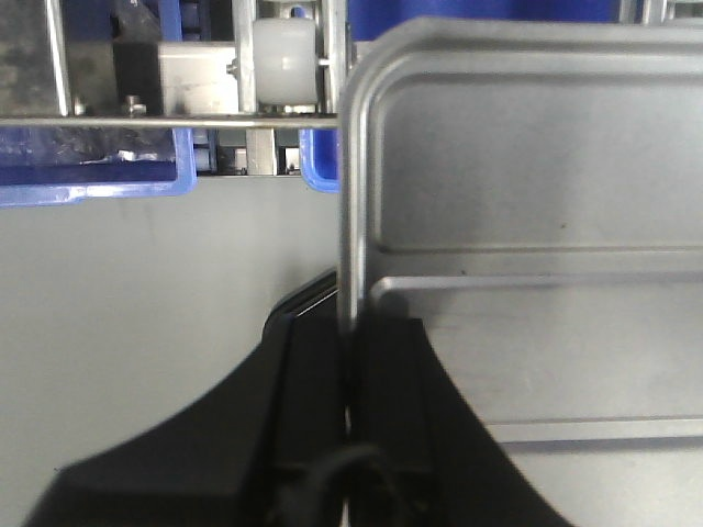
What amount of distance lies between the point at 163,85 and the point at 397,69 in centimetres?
14.9

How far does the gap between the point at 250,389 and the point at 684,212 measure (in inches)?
4.28

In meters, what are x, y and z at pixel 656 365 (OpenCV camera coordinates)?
(0.081, 0.032, 0.139)

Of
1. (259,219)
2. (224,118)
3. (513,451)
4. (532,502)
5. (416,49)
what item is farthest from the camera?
(259,219)

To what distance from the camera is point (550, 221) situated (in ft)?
0.399

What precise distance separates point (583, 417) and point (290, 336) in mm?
85

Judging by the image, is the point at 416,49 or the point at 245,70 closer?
the point at 416,49

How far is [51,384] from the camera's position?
0.953m

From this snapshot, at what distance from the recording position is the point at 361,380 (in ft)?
0.303

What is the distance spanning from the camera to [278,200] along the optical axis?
0.909 metres

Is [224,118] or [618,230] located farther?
[224,118]

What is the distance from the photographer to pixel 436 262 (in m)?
0.124

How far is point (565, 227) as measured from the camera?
12.3 centimetres

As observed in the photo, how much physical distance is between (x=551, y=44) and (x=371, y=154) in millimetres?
43

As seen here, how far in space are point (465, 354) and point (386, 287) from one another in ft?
0.093

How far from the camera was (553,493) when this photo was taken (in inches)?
5.69

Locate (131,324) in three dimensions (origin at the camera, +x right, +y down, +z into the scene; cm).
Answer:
(-35.1, 14.6, 92.4)

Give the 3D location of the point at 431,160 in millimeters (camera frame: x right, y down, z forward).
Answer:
(20, -17, 118)

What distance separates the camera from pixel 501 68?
0.378ft

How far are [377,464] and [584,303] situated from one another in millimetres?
79

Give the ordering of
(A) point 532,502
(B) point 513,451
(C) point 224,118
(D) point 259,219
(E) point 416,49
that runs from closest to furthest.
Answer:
(A) point 532,502 → (E) point 416,49 → (B) point 513,451 → (C) point 224,118 → (D) point 259,219

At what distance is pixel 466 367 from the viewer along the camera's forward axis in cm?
13.5

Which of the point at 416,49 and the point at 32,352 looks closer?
the point at 416,49
